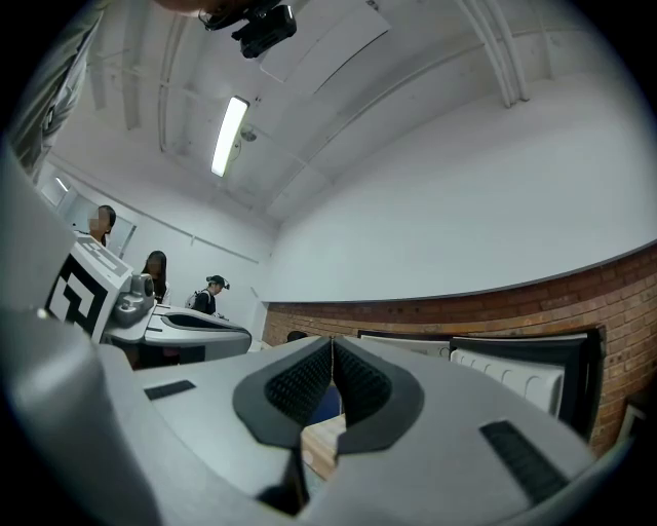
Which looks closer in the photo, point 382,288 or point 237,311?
point 382,288

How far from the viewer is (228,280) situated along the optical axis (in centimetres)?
229.8

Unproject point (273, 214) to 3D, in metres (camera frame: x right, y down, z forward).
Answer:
(-1.117, -0.926, 2.895)

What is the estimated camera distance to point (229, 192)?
246.4cm

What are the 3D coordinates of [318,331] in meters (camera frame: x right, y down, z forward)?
(-0.112, 0.689, 1.442)

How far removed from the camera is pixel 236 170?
203.9cm

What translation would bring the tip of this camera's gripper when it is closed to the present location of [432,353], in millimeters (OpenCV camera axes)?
(448, 347, 431)

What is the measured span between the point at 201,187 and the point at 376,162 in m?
2.884

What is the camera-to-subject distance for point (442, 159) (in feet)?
2.911

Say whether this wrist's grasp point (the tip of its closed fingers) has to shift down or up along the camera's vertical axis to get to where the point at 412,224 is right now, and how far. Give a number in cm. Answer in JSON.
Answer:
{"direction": "up", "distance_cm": 29.5}

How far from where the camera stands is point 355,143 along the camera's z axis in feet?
5.014

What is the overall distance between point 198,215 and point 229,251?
824 mm

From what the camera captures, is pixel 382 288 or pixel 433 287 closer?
pixel 433 287

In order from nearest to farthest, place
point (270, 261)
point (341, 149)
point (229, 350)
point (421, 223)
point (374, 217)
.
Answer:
1. point (229, 350)
2. point (421, 223)
3. point (374, 217)
4. point (341, 149)
5. point (270, 261)

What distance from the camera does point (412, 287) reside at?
813 mm

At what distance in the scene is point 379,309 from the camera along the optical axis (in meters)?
1.060

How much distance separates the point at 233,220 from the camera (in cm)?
250.8

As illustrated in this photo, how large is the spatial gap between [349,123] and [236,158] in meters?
1.686

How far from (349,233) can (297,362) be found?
138.2cm

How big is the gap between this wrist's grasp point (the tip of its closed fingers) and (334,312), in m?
1.344

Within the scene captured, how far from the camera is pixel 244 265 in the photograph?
8.307 ft

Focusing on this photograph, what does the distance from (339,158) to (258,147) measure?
1114 mm

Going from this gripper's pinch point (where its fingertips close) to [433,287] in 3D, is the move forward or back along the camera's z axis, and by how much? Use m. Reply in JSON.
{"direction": "forward", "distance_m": 0.617}

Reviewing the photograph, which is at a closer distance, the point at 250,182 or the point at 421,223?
the point at 421,223

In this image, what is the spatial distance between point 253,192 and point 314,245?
1.700 metres

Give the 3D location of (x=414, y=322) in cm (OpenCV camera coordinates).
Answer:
(51.3, 37.3, 84.5)

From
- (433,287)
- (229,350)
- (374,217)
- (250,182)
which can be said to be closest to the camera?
(229,350)
